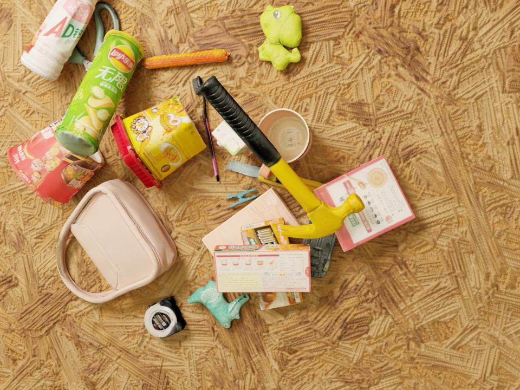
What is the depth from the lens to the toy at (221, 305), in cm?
88.7
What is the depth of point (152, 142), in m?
0.780
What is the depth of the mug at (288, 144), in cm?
80.4
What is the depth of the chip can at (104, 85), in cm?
82.6
